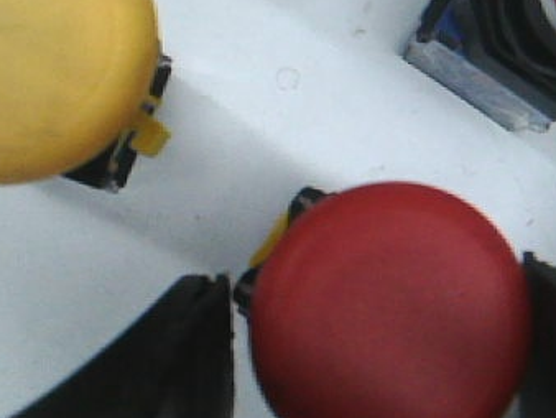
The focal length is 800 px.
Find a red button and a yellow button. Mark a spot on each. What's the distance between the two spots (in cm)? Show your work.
Red button: pixel (392, 301), depth ≈ 10.9 cm
Yellow button: pixel (0, 50), depth ≈ 10.0 cm
Difference in the image plane ≈ 5.8 cm
Depth difference = 10.9 − 10.0 = 0.9 cm
Distance = √(difference in the image plane² + depth difference²) = √(5.8² + 0.9²) = 5.9 cm
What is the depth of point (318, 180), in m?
0.18
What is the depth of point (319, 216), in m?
0.11
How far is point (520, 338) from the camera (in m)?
0.11
